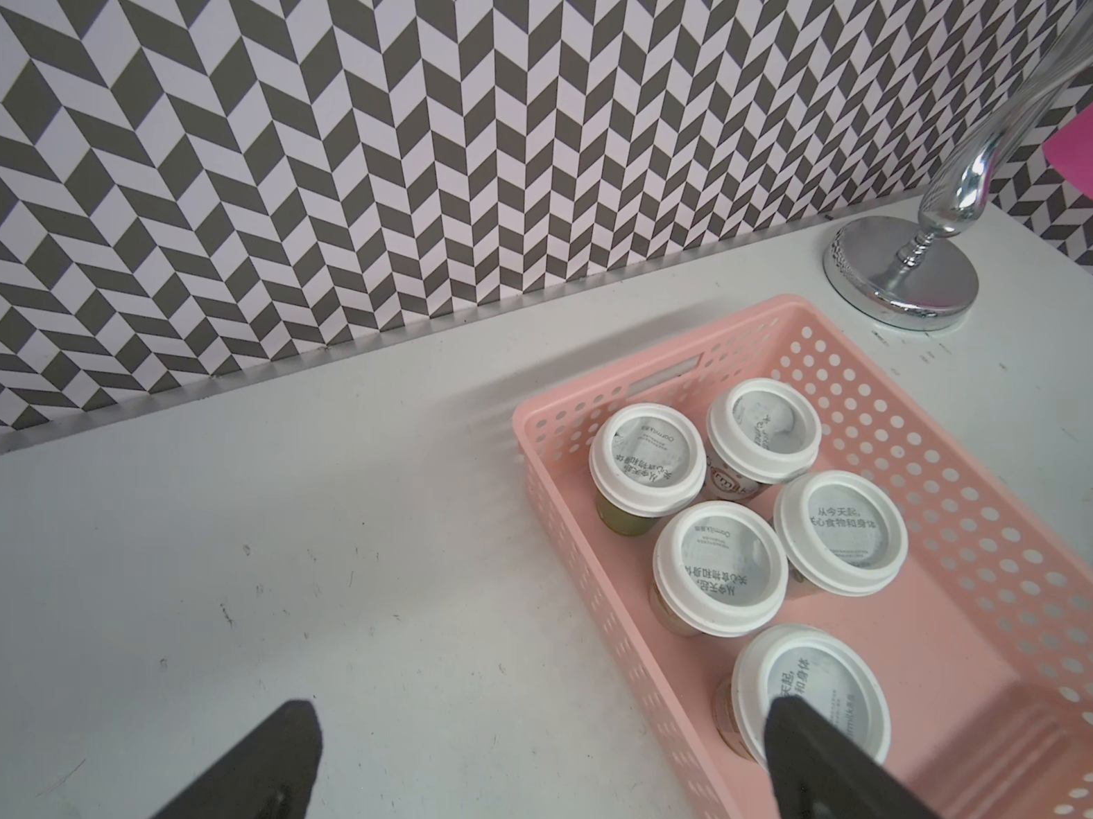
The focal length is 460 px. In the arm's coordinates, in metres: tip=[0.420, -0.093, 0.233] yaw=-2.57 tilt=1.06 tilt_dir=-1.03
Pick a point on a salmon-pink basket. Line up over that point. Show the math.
Salmon-pink basket: at (966, 504)
Where the gripper would land: (501, 751)
Gap right in the image ≈ 0.299 m
Gap up in the image ≈ 0.125 m
Image right, in the arm's axes = (cos(yaw), sin(yaw)) = (cos(-2.57), sin(-2.57)) = (-0.841, -0.541)
Image up, in the arm's axes = (-sin(yaw), cos(yaw)) = (0.541, -0.841)
Move = gap right · image right + gap up · image up = 0.299 · (-0.841, -0.541) + 0.125 · (0.541, -0.841) = (-0.184, -0.267) m
New position = tip + move = (0.420, -0.093) + (-0.184, -0.267) = (0.236, -0.360) m
Distance to move = √((-0.184)² + (-0.267)²) = 0.324 m
Lined up before the move (within 0.02 m)? 0.324 ≥ 0.02, so no
